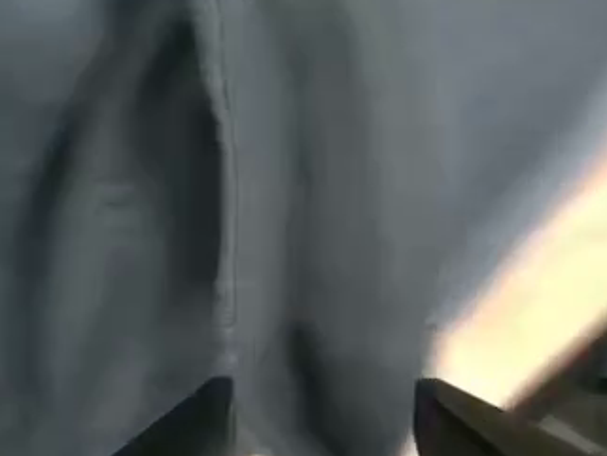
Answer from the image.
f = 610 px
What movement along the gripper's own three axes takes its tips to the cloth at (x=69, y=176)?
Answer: 4.7 cm to the left, then 3.6 cm up, then 2.1 cm forward
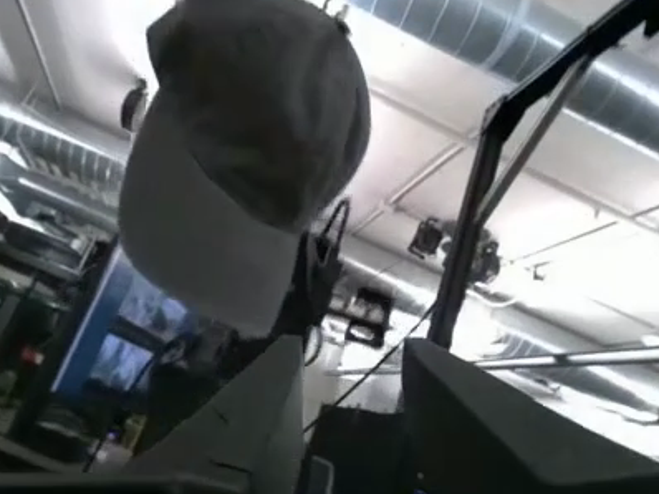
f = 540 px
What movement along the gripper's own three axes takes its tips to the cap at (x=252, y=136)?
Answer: 3.8 cm to the left, then 1.3 cm up, then 24.3 cm forward
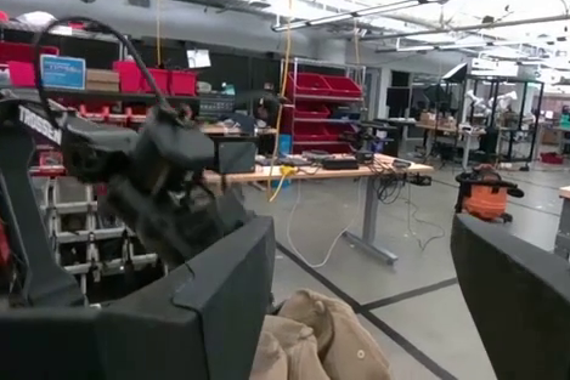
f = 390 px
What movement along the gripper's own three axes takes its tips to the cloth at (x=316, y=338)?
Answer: 1.8 cm to the left, then 29.6 cm down, then 26.0 cm forward
